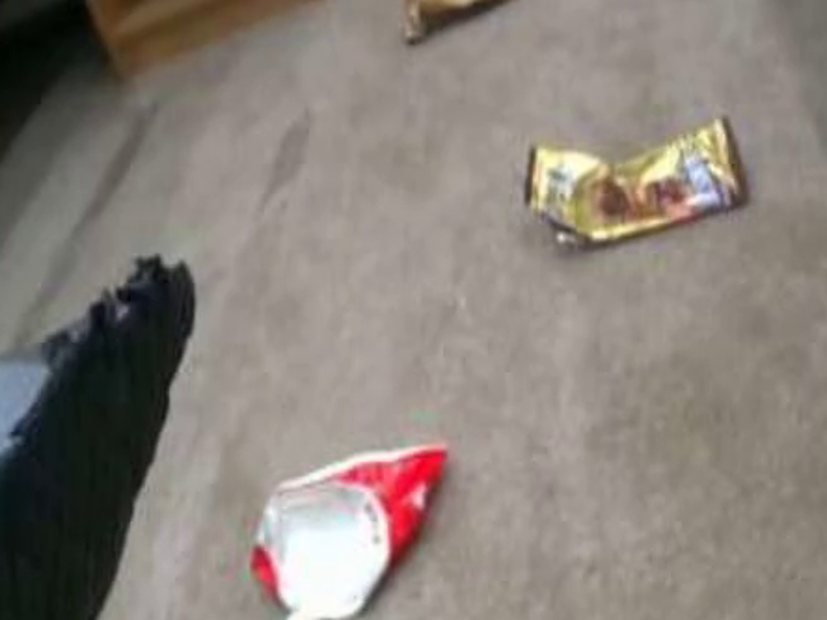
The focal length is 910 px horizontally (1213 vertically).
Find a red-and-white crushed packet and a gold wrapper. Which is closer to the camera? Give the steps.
Red-and-white crushed packet: pixel (341, 524), depth ≈ 68.8 cm
Gold wrapper: pixel (591, 198), depth ≈ 85.5 cm
Depths: 68.8 < 85.5
Answer: red-and-white crushed packet
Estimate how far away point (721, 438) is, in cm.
65.4
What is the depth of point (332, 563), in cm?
68.5
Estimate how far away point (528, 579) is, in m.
0.638
